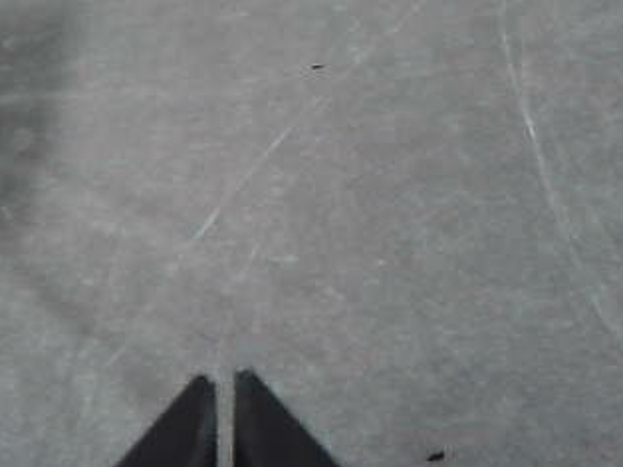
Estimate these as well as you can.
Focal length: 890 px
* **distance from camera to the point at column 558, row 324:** 29.3 centimeters.
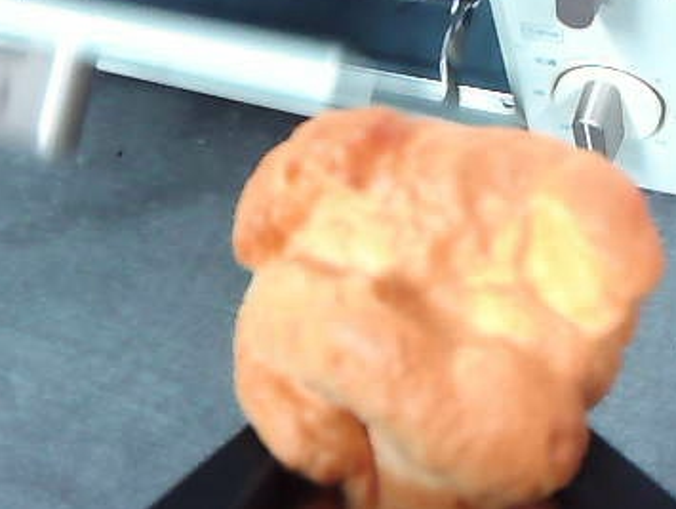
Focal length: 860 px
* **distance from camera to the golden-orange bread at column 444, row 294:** 9.3 centimeters.
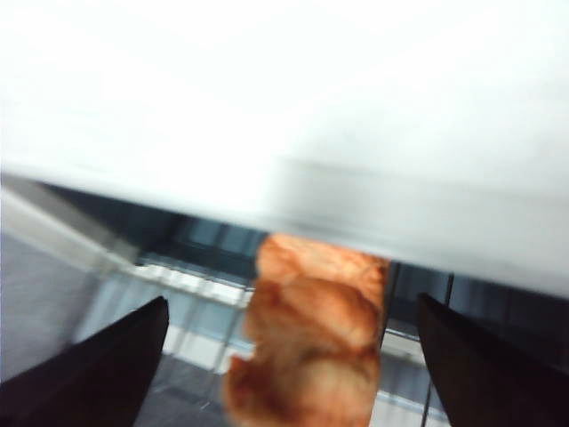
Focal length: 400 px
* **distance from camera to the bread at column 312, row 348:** 9.1 centimeters.
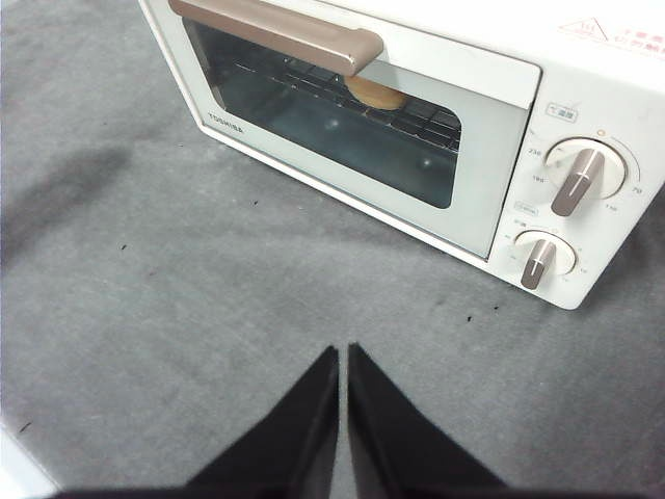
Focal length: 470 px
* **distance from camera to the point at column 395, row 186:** 35.0 centimeters.
